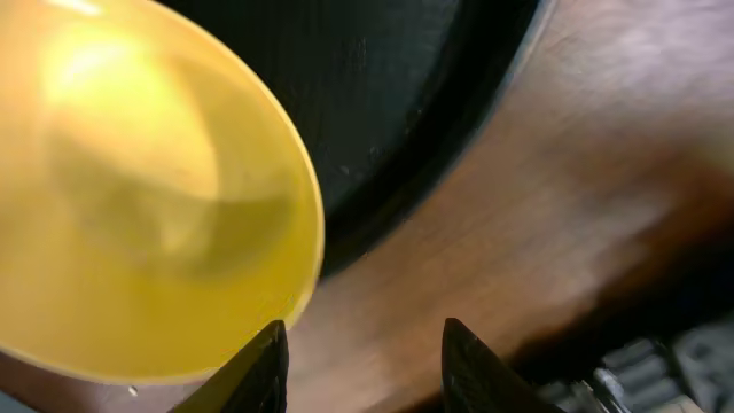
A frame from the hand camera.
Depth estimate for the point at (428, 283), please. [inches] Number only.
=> 7.1
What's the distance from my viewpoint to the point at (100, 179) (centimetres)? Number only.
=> 14.4
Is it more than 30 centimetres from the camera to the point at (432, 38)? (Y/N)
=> N
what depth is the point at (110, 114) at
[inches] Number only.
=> 5.3
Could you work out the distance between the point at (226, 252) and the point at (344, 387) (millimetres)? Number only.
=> 106
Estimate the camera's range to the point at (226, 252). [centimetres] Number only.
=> 15.8
